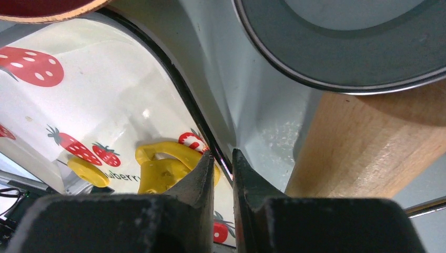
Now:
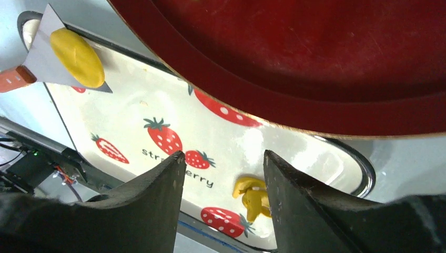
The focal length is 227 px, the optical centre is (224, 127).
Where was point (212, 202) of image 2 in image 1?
hidden
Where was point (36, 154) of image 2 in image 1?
[28, 196]
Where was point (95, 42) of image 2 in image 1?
out of view
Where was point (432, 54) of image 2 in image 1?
out of view
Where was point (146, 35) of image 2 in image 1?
out of view
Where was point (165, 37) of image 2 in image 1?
out of view
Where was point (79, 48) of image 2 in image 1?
out of view
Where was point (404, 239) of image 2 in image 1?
on the gripper
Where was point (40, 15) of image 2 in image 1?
out of view
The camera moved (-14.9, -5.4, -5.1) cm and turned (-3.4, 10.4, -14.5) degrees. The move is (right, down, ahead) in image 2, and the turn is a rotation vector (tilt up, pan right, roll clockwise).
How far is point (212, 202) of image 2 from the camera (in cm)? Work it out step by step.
Same point in image 1: hidden, so can't triangulate
Depth by eye ~ 33.2 cm
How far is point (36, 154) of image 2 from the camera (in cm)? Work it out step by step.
Same point in image 1: (28, 196)
Lens distortion: small
With the camera's turn undone = (28, 196) rotated by (3.4, -10.4, 14.5) degrees = (-68, 128)
Shift in x = -68 - 36 = -104 px
Pixels from centre = -68 - 224 = -292 px
Depth = (focal length * move right - pixels from centre * move ahead) / shift = (227 * (-14.9) - (-292) * (-5.1)) / (-104) = (-3382.3 - 1489.2) / (-104) = -4871.5 / (-104) = 46.8 cm
